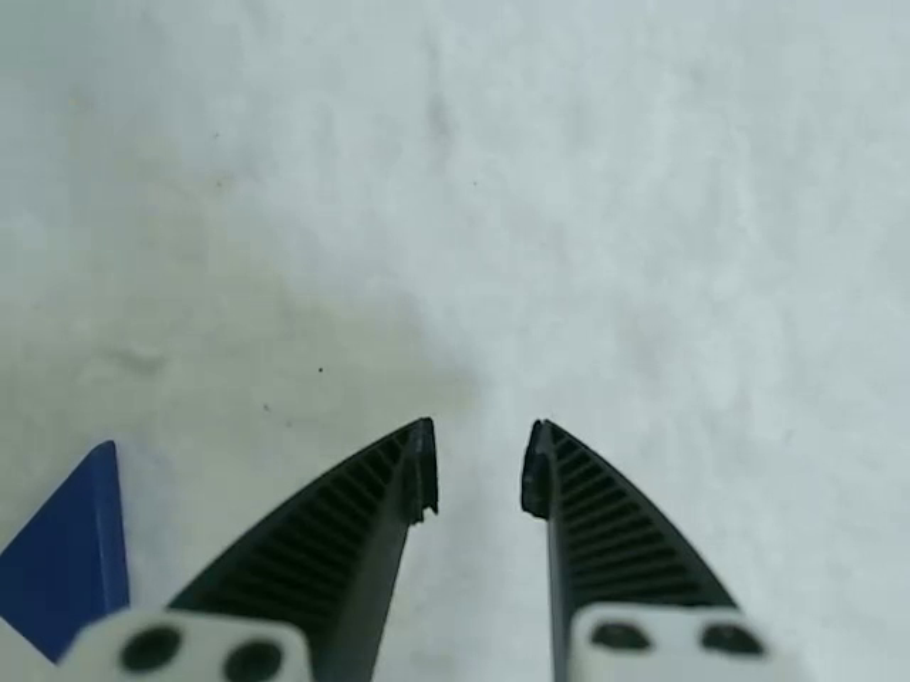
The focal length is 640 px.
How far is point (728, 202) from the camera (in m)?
0.137
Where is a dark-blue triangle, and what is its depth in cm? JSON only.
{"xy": [64, 561], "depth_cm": 14.4}
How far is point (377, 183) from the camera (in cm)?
13.9
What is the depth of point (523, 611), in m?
0.151
